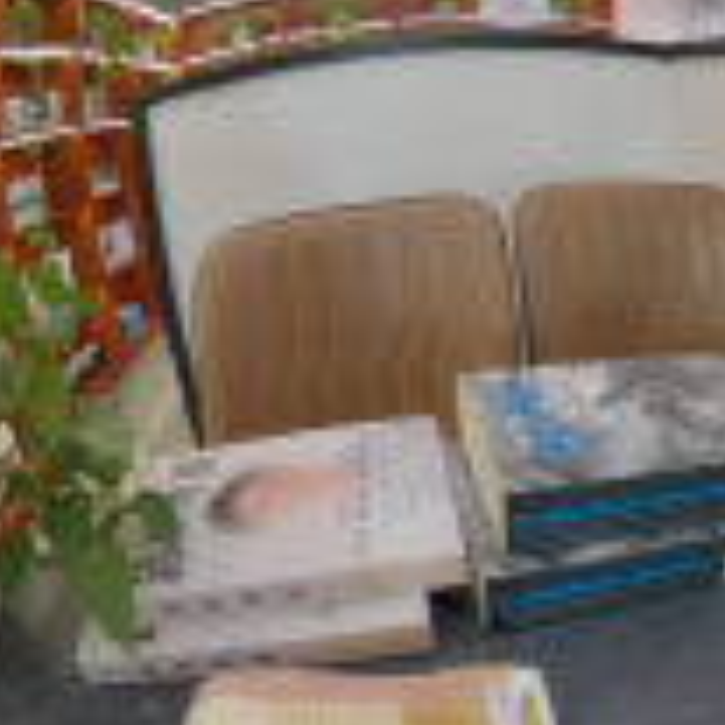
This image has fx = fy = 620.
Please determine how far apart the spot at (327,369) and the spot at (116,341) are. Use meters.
2.860 m.
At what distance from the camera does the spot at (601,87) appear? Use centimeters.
122.8 cm.
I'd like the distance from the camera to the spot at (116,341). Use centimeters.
331.3 cm.
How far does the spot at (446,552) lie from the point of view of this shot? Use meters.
0.303 m.
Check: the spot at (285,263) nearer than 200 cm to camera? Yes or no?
Yes.
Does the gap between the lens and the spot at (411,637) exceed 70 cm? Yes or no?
No.
